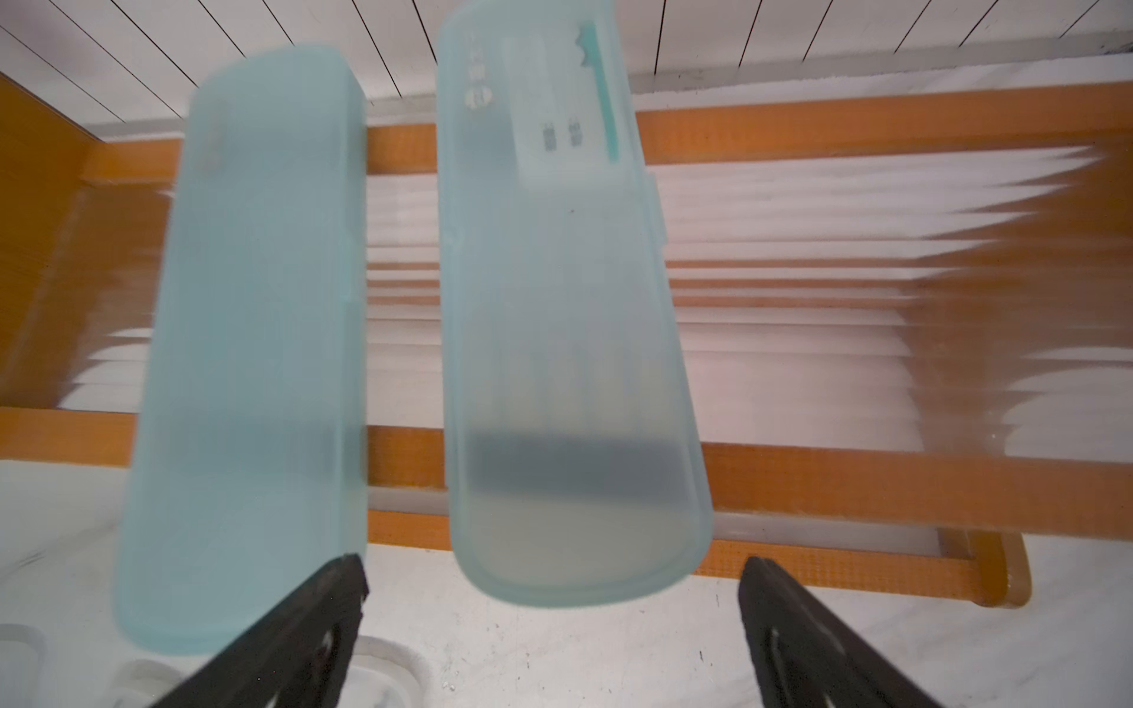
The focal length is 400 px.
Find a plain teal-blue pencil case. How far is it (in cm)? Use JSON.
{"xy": [258, 367], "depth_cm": 13.3}
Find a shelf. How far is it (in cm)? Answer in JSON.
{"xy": [860, 485], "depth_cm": 11.7}
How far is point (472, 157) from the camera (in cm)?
14.3
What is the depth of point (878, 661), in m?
0.07
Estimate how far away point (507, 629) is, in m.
0.25
